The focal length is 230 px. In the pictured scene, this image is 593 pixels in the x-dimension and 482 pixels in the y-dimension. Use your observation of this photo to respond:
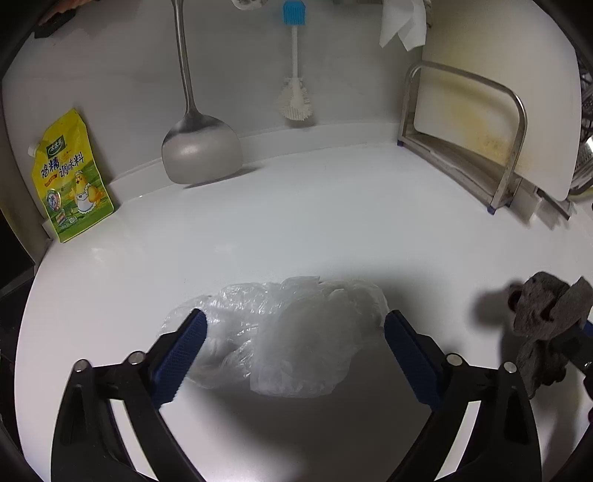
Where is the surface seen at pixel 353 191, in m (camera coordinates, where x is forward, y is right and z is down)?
(0.248, 0.065, -0.065)

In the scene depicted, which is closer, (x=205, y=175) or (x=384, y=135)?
(x=205, y=175)

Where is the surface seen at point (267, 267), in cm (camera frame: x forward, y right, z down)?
(17.8, -2.3, 1.5)

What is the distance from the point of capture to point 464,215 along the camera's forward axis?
21.7 centimetres

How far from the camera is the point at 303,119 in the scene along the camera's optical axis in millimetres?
286

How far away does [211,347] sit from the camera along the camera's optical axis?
12.1cm

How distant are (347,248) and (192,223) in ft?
0.516

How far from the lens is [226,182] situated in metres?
0.272

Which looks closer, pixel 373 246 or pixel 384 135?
pixel 373 246

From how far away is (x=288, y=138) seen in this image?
0.997 feet

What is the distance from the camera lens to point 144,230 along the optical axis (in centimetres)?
21.8

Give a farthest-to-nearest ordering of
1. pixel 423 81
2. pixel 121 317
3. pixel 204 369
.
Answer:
pixel 423 81
pixel 121 317
pixel 204 369

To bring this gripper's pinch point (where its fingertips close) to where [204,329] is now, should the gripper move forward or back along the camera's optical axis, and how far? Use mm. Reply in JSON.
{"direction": "back", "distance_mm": 24}

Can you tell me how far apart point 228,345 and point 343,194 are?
193 millimetres

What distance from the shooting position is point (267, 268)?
0.580ft

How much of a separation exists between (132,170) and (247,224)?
208 millimetres

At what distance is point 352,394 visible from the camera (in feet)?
0.357

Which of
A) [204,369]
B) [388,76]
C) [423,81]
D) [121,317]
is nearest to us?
[204,369]

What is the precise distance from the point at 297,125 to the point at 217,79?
0.446 ft

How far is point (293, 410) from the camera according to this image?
10.4 centimetres

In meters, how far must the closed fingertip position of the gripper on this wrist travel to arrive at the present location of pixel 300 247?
0.070

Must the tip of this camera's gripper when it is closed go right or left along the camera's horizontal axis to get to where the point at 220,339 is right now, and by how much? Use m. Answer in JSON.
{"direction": "left", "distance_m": 0.045}

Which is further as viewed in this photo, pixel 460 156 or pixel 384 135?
pixel 384 135

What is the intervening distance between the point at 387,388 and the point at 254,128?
0.324 metres

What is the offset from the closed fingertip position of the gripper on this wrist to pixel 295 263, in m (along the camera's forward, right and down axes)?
(0.048, -0.001, -0.023)

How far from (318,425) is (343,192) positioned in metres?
0.223

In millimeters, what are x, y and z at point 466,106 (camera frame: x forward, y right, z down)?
(201, 234, -195)
